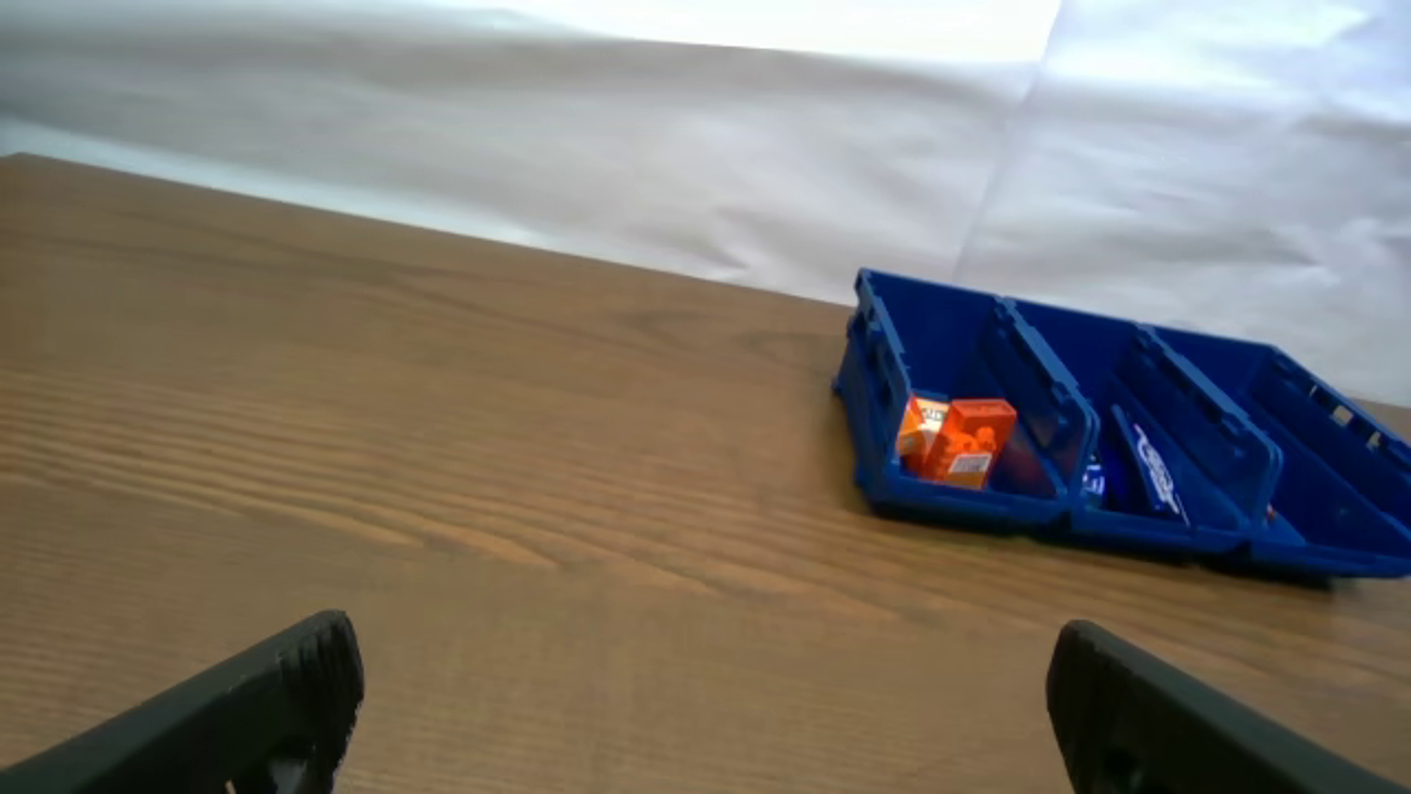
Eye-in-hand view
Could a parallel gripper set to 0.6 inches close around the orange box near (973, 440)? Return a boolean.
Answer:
False
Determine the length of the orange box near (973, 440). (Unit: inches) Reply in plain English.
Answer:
Probably 2.0 inches.
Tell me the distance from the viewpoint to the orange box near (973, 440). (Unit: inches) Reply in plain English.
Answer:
15.0 inches, roughly.
